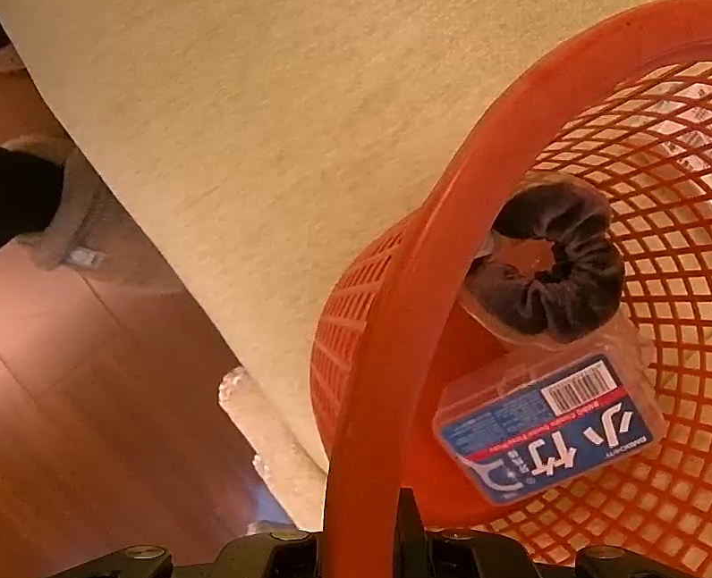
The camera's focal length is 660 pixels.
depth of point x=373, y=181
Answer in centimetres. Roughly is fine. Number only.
31

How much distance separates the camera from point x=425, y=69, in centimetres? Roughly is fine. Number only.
30

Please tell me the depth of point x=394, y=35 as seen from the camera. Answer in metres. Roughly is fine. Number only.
0.30

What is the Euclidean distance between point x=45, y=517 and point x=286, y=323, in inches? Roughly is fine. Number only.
35

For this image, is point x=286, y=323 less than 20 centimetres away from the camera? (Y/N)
N

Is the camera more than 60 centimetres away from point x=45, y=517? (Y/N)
Y

